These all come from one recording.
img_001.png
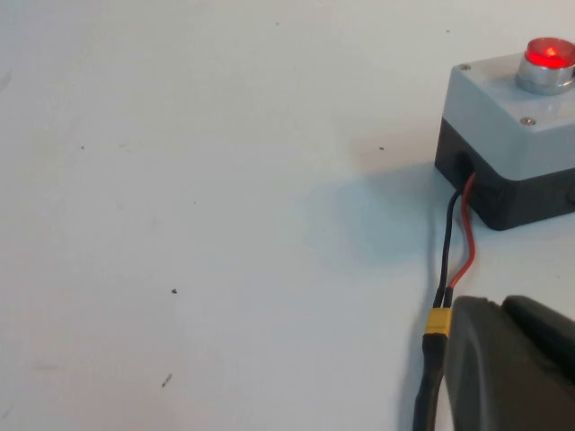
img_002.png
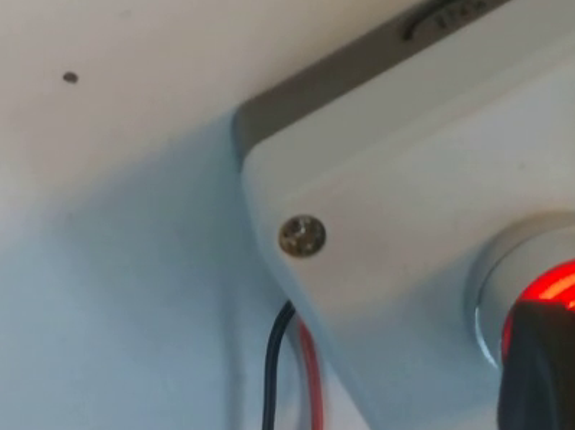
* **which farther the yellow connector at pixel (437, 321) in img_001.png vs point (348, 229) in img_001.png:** point (348, 229) in img_001.png
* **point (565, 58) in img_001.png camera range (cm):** 27.1
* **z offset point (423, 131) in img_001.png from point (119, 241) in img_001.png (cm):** 6.1
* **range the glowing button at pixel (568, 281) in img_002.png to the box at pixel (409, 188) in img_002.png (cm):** 2.4
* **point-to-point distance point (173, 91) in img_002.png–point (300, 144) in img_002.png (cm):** 5.9
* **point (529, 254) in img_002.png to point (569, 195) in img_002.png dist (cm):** 1.2
